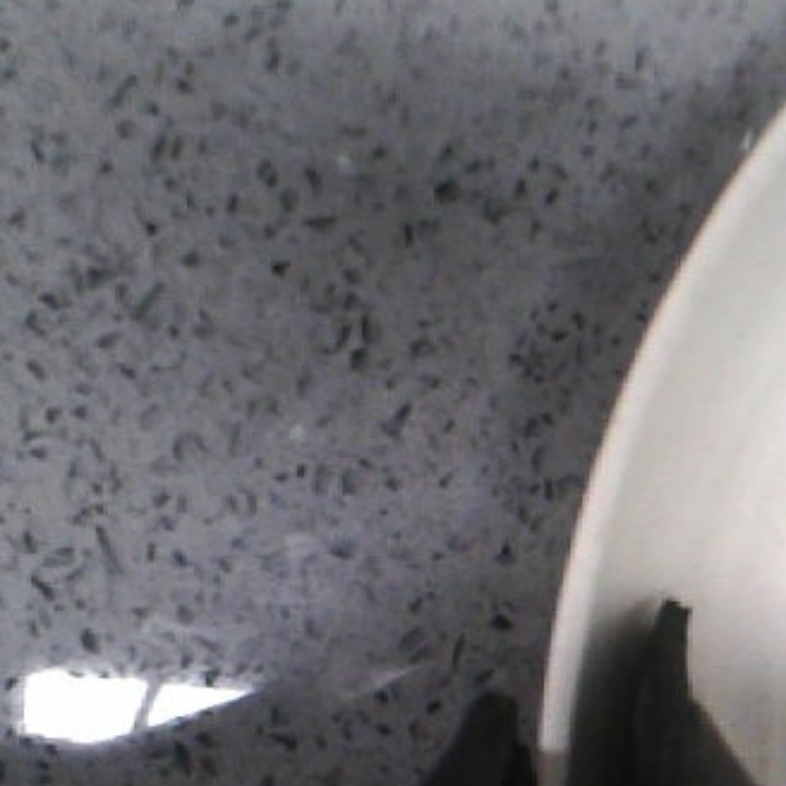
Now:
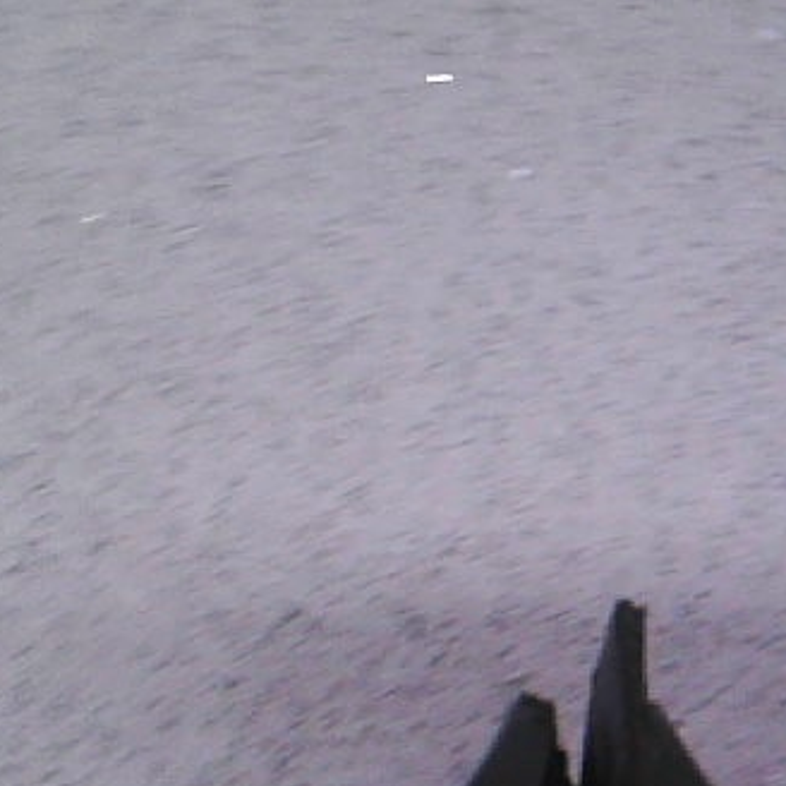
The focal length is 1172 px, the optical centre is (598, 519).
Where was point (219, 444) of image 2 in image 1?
out of view
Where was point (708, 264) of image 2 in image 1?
out of view
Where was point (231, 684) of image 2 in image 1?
out of view
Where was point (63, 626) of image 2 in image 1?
out of view
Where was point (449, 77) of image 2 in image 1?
out of view
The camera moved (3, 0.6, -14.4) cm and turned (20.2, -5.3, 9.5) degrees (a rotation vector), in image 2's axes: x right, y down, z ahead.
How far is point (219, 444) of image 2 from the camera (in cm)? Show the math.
In image 1: out of view, so can't triangulate
Depth ~ 29.6 cm
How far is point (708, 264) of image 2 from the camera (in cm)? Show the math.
In image 1: out of view, so can't triangulate
Depth ~ 31.5 cm
